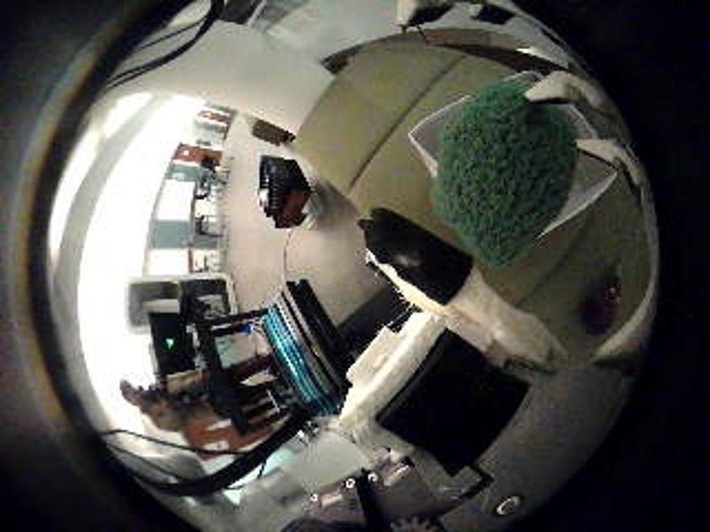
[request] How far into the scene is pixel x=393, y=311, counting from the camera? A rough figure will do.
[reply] 0.56 m
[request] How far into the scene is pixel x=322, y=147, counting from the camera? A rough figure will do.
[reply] 0.61 m
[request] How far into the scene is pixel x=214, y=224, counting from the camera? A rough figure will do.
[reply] 3.77 m
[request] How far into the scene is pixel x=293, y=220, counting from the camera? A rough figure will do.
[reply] 1.15 m
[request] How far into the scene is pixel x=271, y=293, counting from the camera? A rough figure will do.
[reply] 1.84 m
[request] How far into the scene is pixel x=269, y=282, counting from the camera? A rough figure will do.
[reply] 1.87 m
